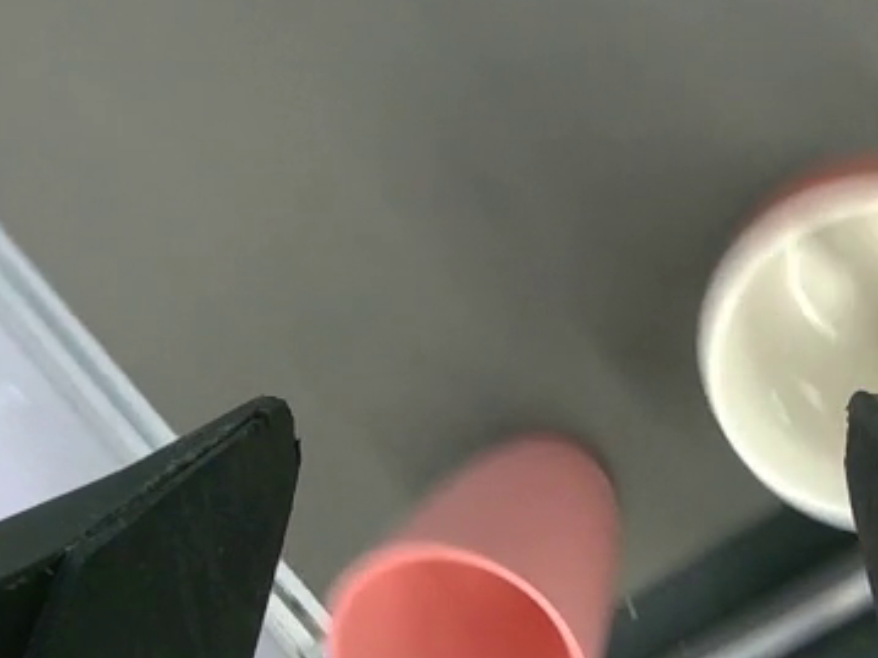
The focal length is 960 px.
> Are my finger tips less than 400 mm off from the salmon pink cup at x=478, y=627?
Yes
